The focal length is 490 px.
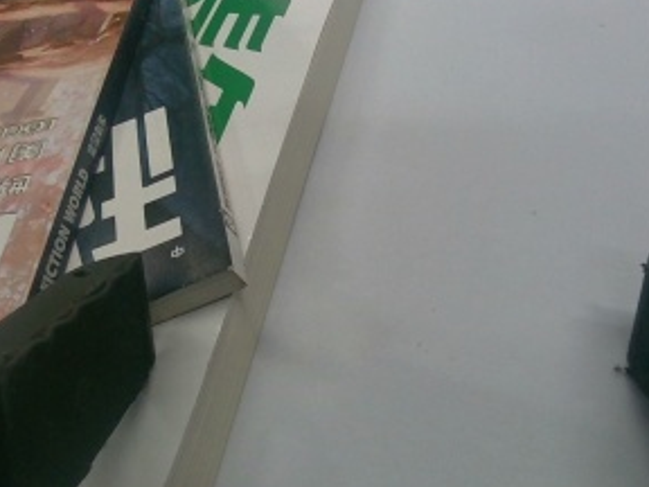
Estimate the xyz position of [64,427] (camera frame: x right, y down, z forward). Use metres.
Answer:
(-0.033, 0.024, 0.064)

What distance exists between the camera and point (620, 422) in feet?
0.287

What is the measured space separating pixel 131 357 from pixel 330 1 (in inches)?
4.50

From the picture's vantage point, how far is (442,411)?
9.6 cm

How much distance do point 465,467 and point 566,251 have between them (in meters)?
0.052

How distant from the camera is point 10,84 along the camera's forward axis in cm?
13.1

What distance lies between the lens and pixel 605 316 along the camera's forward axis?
98 millimetres

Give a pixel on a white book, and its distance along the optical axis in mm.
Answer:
(258, 140), 120 mm

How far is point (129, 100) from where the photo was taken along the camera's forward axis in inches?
5.02

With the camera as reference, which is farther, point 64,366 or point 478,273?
point 478,273

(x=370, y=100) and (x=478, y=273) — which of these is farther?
(x=370, y=100)

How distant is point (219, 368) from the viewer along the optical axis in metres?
0.098

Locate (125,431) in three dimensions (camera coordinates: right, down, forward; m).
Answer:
(-0.036, 0.034, 0.090)

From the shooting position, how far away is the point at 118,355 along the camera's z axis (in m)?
0.075

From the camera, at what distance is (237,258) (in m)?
0.098

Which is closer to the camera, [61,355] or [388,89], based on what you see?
[61,355]

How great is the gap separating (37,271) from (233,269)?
38 millimetres

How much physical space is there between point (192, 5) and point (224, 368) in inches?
4.75
